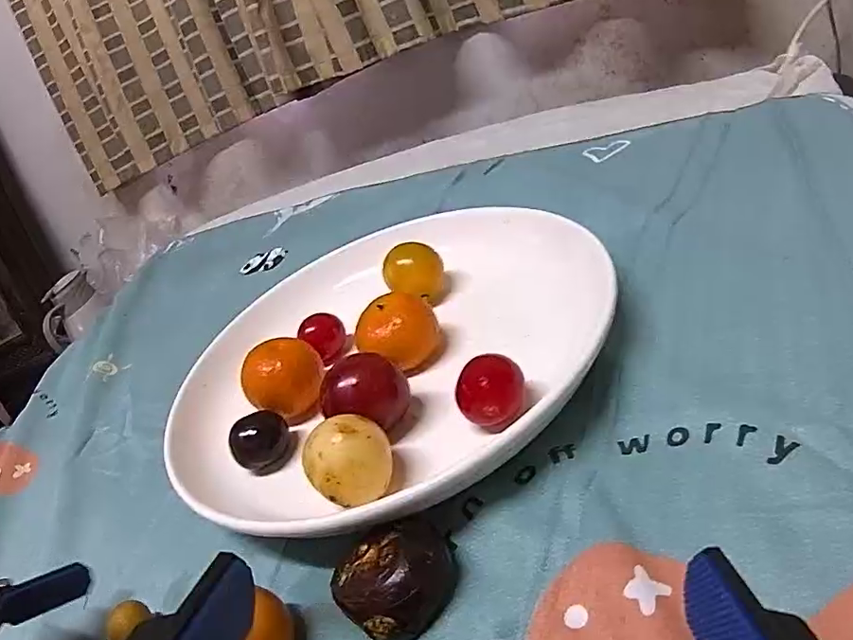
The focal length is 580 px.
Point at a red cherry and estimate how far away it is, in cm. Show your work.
Pixel: (488, 389)
Edge pixels: (455, 391), (524, 391)
Size in the image = 524 - 455 = 69 px
Physical size ≈ 2.8 cm
Distance = focal length × physical size / size in the image = 580 × 2.8 / 69 = 23.5 cm
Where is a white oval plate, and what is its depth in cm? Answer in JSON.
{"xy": [530, 291], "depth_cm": 31.9}
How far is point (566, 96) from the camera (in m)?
0.984
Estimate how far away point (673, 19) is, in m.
0.839
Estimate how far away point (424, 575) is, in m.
0.193
